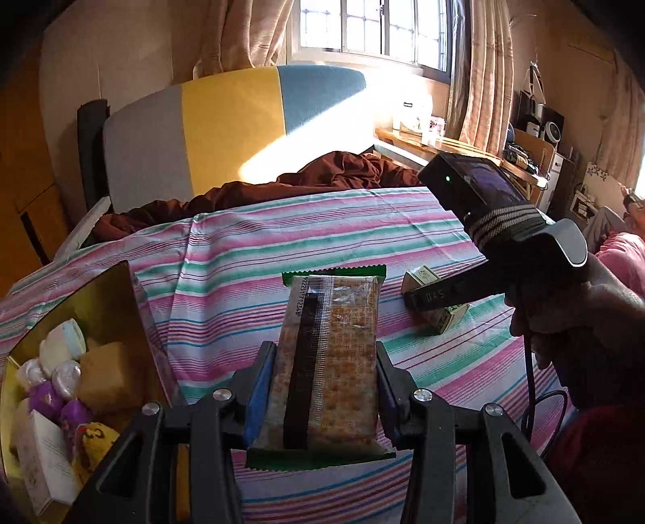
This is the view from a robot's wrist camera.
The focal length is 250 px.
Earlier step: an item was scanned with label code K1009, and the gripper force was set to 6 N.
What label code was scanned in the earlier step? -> K1009
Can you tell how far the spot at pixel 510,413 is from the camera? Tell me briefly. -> Roughly 5.8 inches.
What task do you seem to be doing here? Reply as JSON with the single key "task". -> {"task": "picking up the clear food packet with the gripper"}
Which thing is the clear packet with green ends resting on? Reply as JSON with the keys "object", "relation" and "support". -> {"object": "clear packet with green ends", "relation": "on", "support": "striped cloth"}
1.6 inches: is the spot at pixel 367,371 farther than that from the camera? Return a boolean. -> True
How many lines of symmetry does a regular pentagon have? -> A regular pentagon has five lines of symmetry.
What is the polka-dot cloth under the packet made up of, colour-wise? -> It's striped, not polka-dot: pink, green, white and blue.
